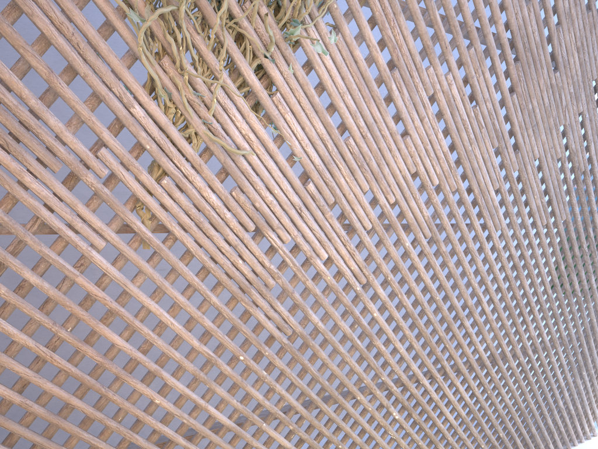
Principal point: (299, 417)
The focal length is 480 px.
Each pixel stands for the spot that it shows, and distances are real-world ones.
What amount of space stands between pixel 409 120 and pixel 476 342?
3.97 feet

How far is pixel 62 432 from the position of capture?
117 inches

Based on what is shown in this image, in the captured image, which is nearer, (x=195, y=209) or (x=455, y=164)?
(x=195, y=209)

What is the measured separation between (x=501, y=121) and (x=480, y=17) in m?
0.42

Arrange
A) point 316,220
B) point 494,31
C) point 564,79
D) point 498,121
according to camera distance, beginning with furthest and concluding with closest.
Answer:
point 494,31, point 564,79, point 498,121, point 316,220

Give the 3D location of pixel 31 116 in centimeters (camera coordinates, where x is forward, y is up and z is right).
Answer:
(122, 77, -68)

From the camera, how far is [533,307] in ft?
9.49

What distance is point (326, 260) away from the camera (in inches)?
78.4

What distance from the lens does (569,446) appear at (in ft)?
12.8

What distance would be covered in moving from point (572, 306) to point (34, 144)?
3.14 metres

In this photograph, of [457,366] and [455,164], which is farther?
[457,366]

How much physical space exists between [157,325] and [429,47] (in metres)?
1.49

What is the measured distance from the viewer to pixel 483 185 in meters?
2.27

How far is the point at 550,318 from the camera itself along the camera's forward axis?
10.4 ft

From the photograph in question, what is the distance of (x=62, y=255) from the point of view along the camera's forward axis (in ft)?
8.65

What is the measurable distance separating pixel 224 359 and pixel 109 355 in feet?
5.72

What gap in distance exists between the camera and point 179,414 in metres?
1.75

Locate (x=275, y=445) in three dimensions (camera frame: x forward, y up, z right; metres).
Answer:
(3.80, -0.22, -0.19)

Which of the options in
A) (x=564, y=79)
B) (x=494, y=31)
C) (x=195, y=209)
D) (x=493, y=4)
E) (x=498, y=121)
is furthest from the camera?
(x=494, y=31)

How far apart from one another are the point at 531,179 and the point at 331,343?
4.76 ft

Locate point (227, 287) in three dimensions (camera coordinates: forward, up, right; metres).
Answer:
(1.70, 0.46, -0.25)

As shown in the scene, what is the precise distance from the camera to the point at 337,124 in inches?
123

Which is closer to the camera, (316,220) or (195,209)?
(195,209)
